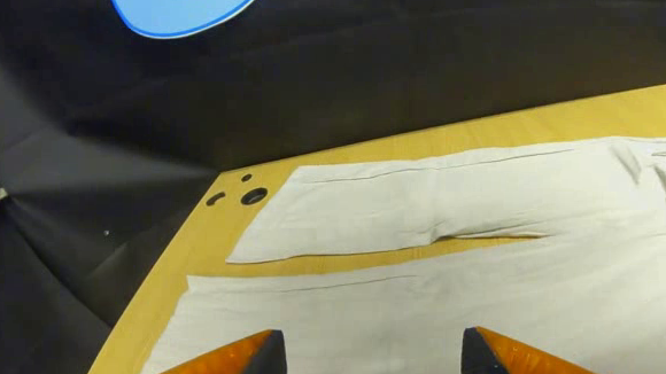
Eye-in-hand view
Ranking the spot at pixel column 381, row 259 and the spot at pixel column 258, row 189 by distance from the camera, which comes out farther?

The spot at pixel column 258, row 189

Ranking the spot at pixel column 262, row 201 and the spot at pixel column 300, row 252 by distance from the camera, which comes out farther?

The spot at pixel column 262, row 201

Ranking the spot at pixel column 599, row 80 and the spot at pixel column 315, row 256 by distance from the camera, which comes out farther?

The spot at pixel column 599, row 80

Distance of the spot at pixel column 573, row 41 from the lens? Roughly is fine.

44cm

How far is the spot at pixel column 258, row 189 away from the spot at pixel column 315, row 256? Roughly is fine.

25cm

